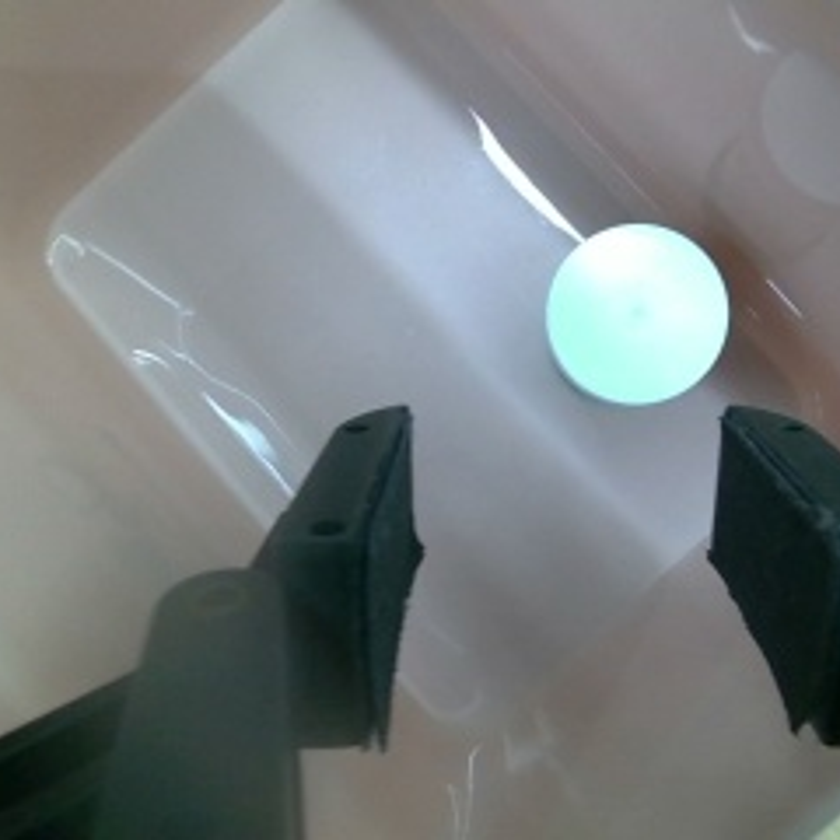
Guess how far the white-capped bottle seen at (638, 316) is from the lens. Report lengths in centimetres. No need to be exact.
17
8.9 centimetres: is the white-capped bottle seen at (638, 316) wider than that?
No.
